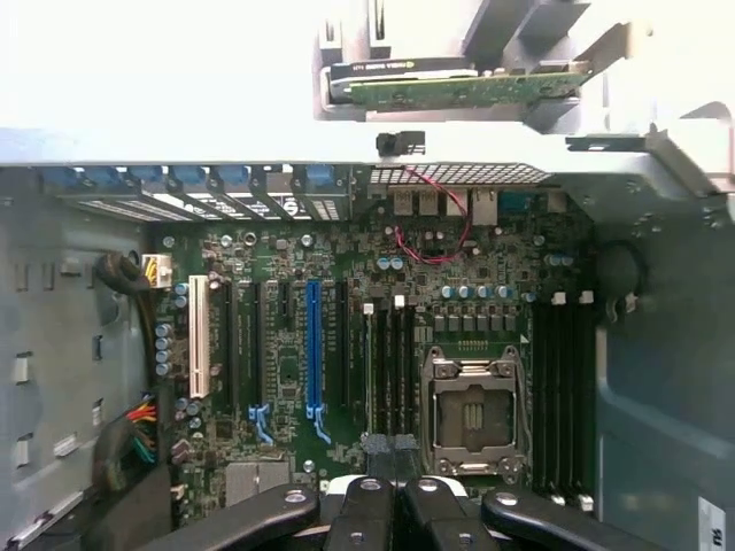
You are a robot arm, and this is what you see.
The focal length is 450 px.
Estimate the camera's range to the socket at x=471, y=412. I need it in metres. approx. 0.335 m
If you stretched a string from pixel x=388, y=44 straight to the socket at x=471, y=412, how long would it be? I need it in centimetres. approx. 27.5 cm
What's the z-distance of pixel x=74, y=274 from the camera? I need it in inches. approx. 9.8 in
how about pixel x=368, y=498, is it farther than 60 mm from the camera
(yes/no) yes
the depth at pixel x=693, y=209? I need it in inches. approx. 8.8 in
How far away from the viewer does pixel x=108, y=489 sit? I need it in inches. approx. 10.3 in
